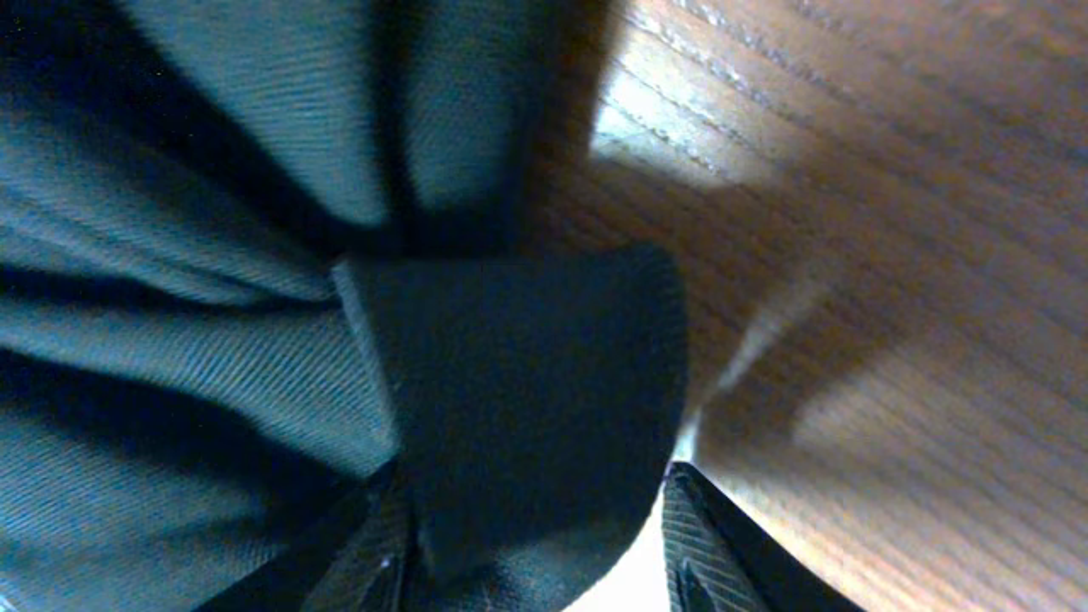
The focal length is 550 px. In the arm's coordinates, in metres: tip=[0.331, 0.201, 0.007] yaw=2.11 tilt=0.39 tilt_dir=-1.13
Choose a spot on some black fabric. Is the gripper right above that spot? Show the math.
Black fabric: at (247, 141)
Spot straight below the gripper: (537, 506)
Gap right in the picture ≈ -0.054 m
Gap up in the picture ≈ 0.058 m
Picture right, in the arm's axes = (cos(yaw), sin(yaw)) = (cos(2.11), sin(2.11)) = (-0.513, 0.858)
Picture up, in the arm's axes = (-sin(yaw), cos(yaw)) = (-0.858, -0.513)
Move = gap right * picture right + gap up * picture up = -0.054 * (-0.513, 0.858) + 0.058 * (-0.858, -0.513) = (-0.022, -0.076) m
New position = tip + move = (0.331, 0.201) + (-0.022, -0.076) = (0.309, 0.125) m
Length of the move = sqrt((-0.022)^2 + (-0.076)^2) = 0.079 m
Lined up (within 0.02 m)? 0.079 >= 0.02, so no
